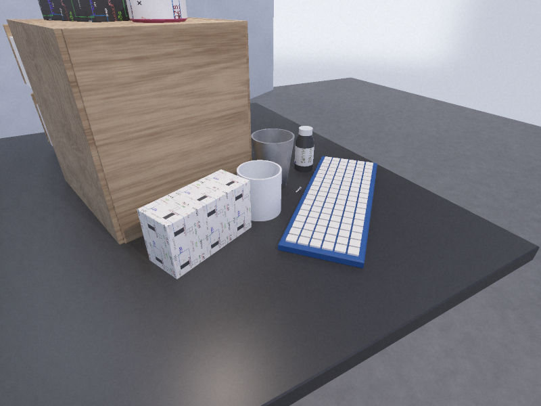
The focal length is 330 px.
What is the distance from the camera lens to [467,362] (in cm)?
134.1

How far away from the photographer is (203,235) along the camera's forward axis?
1.541ft

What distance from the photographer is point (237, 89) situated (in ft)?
1.828

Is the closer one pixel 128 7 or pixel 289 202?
pixel 128 7

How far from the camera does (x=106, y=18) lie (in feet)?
1.614

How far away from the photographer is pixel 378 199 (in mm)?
642

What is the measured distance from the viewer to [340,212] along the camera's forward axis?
0.574 metres

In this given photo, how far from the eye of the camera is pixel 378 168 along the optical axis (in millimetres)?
762

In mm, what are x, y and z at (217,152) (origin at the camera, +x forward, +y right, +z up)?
(581, -95, 90)

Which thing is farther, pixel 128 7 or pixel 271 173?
pixel 271 173

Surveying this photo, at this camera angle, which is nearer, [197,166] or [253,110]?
[197,166]

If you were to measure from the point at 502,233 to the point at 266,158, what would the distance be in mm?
430

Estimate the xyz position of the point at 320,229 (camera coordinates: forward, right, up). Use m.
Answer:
(0.529, 0.081, -0.043)

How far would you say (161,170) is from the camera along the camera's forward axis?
51.9cm

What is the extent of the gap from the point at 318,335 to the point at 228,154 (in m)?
0.354

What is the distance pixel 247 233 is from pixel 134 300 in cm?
20.1

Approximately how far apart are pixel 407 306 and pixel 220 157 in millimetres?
383
